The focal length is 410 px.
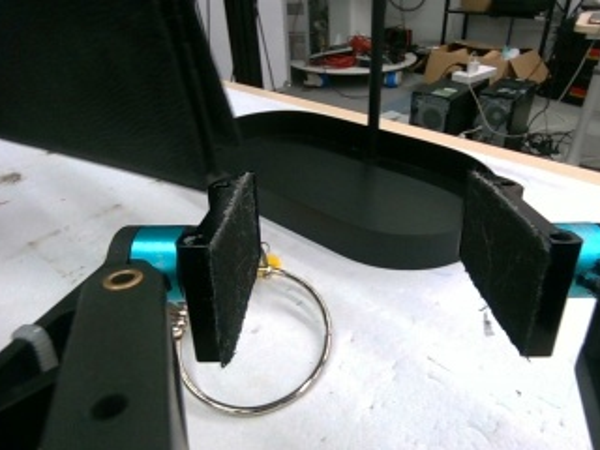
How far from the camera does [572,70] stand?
7.171 ft

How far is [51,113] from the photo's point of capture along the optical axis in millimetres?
217

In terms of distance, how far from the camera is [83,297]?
0.069m

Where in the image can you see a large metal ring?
(323, 329)

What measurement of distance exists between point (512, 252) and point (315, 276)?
19.6cm

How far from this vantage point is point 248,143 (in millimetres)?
463

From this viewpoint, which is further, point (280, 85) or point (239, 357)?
point (280, 85)

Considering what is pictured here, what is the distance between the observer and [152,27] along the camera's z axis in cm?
15.8

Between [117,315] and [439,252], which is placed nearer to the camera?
[117,315]

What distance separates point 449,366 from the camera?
0.208m

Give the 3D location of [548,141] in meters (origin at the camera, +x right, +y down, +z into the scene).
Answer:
(1.137, -0.382, 1.781)

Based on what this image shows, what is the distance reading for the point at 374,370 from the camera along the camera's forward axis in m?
0.211

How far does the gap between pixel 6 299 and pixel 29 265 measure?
3.4cm

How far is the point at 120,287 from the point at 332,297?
0.642 ft

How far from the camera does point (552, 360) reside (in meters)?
0.206

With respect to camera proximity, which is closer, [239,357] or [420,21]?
[239,357]

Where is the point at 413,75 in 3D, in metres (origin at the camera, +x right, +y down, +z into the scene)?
(0.865, -1.134, 3.038)

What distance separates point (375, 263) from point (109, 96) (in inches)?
7.25
